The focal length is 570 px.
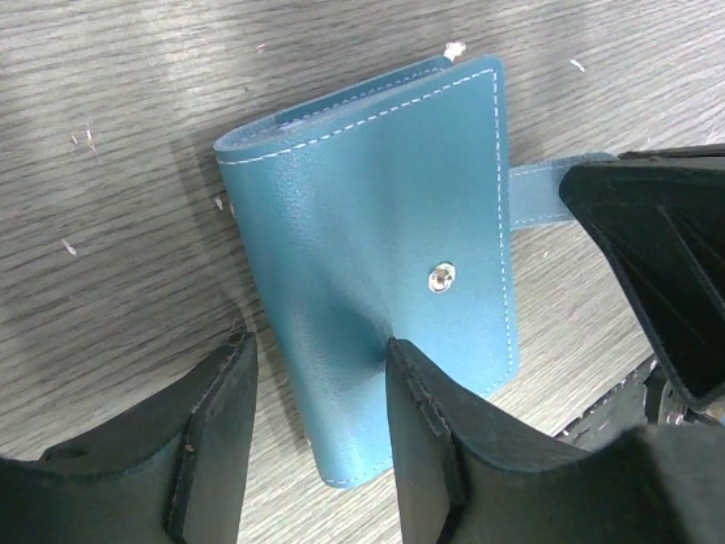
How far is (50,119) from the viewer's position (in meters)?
0.105

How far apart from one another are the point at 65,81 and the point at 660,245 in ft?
0.504

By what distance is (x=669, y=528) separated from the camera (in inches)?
1.29

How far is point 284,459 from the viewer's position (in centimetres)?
17.2

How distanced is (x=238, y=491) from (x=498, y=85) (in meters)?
0.112

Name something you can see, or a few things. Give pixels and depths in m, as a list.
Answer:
- stud (443, 277): 0.155 m

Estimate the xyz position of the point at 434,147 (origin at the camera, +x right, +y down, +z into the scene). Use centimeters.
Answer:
(1.7, -3.0, 13.7)

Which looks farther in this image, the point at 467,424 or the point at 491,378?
the point at 491,378

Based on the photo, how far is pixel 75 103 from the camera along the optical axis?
107 millimetres

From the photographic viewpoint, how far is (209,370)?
11.1 cm

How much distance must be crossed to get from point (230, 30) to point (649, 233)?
0.124 m

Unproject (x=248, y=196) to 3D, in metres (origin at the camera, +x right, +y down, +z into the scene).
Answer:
(-0.024, -0.016, 0.118)

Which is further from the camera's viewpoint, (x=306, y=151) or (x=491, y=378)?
(x=491, y=378)

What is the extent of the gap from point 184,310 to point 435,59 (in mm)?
96

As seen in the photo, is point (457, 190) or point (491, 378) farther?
point (491, 378)

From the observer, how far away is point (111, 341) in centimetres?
12.5

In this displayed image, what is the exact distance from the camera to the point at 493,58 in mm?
137

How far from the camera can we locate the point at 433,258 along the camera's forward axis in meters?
0.150
